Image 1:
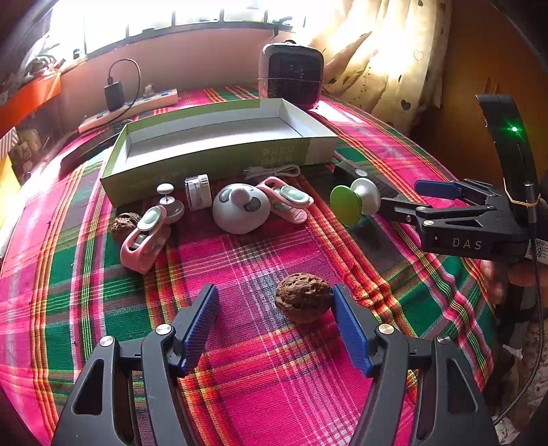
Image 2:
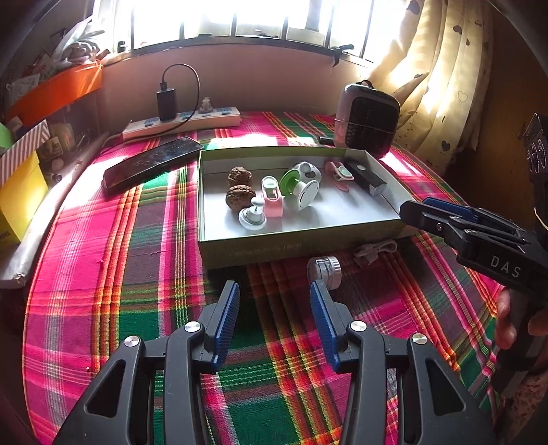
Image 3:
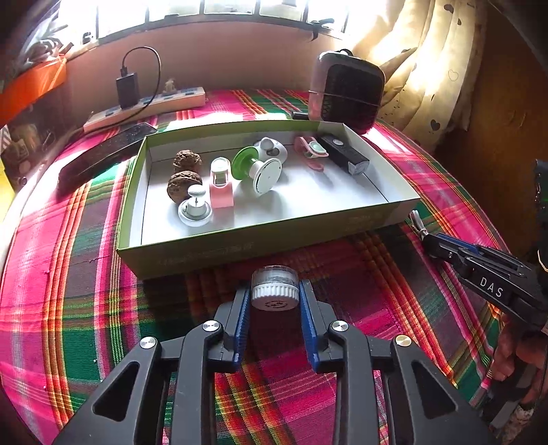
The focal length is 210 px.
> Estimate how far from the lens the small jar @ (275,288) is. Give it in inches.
4.1 inches
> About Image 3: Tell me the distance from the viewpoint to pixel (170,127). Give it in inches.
10.2 inches
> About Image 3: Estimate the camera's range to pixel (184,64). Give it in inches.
14.0 inches
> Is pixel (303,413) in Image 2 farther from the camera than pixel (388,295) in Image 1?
No
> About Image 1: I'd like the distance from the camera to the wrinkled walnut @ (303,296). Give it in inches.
4.0 inches
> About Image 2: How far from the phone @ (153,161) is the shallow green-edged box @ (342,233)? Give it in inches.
10.5 inches
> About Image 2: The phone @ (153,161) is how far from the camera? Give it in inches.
10.1 inches
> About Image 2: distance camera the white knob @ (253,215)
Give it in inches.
7.2 inches
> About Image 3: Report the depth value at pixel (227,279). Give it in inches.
5.2 inches
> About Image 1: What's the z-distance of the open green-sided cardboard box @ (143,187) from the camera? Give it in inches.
6.3 inches
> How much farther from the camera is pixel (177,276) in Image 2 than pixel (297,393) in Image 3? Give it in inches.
2.6 inches
